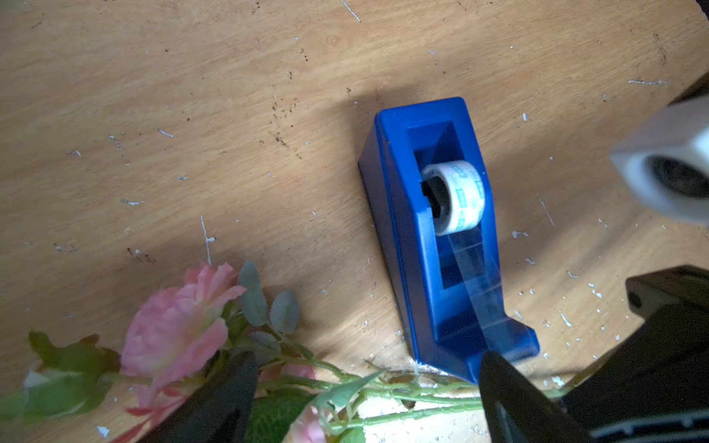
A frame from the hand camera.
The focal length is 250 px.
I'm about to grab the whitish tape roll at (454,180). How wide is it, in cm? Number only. 2.4
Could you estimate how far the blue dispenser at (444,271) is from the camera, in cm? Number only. 14.2
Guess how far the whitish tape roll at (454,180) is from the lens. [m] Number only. 0.127
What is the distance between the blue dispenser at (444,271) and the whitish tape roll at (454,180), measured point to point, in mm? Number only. 49
